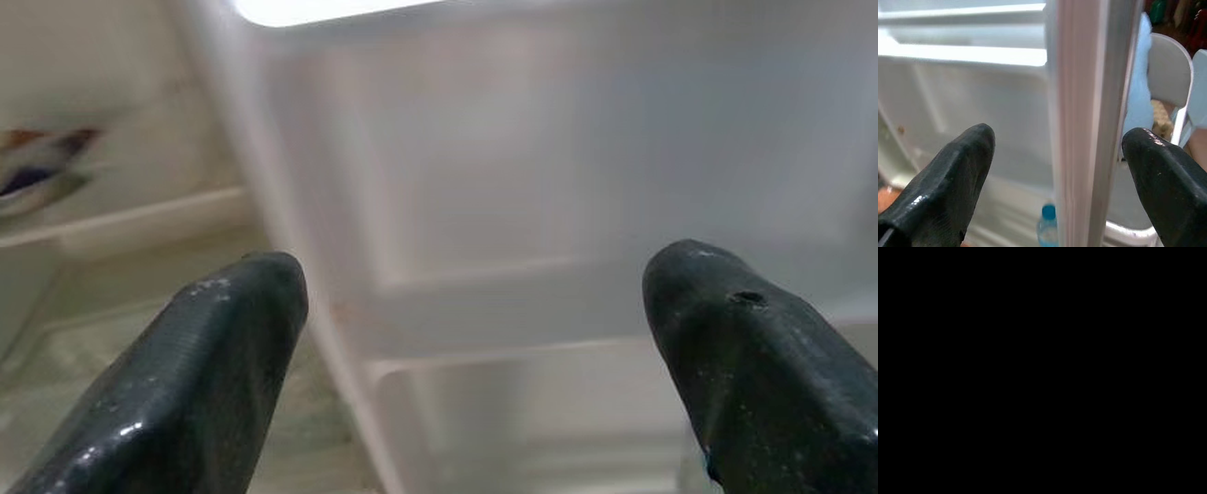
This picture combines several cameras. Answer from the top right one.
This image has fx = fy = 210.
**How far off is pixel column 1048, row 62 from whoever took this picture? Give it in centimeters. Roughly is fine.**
17

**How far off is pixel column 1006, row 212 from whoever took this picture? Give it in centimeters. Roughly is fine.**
49

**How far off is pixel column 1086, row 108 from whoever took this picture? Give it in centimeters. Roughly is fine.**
22

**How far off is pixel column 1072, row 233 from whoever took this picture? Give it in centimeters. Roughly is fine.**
33

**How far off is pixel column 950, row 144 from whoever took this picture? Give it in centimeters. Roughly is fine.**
7

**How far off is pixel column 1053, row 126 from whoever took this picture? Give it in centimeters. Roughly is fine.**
20

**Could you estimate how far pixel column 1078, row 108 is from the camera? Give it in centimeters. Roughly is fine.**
21

